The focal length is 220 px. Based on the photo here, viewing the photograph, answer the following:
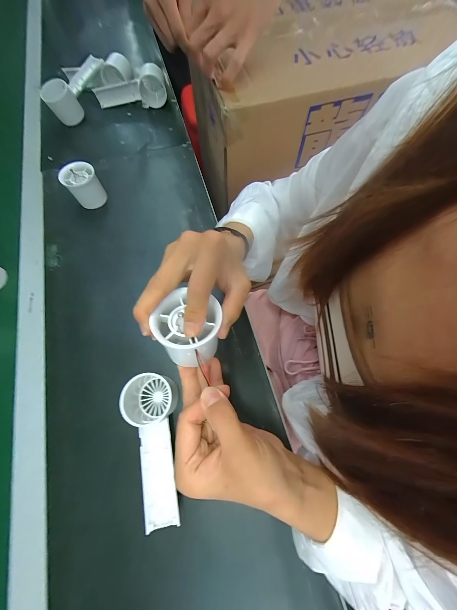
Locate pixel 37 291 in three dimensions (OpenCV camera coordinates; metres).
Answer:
(-0.305, -0.021, 0.359)

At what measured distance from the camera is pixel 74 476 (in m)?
0.277

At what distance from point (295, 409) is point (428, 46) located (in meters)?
0.632

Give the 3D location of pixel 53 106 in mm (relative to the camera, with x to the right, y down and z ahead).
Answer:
(-361, -408, 462)

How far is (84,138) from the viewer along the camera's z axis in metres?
0.480

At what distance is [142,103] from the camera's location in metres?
0.536

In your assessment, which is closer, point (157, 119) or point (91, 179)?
point (91, 179)

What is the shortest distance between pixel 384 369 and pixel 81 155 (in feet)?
2.085

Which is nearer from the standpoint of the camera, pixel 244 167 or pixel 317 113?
pixel 317 113

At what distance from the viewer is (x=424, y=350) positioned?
140 millimetres

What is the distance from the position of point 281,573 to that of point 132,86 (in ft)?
2.862

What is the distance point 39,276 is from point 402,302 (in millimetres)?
481

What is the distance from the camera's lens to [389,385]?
6.41 inches

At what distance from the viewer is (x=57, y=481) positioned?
0.269 m

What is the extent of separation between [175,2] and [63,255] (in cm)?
42.1

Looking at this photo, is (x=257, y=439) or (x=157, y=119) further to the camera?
(x=157, y=119)

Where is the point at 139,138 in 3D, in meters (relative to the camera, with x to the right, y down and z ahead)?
(-0.196, -0.364, 0.492)

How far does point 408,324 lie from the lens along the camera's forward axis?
0.493 feet

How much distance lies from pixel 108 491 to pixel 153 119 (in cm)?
70.9

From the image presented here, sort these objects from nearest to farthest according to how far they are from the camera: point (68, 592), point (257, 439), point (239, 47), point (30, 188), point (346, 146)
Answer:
point (257, 439) → point (346, 146) → point (68, 592) → point (239, 47) → point (30, 188)

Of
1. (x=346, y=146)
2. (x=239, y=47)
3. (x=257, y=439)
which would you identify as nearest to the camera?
(x=257, y=439)

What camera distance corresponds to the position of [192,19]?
1.207 ft

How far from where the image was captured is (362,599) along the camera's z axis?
0.203 m
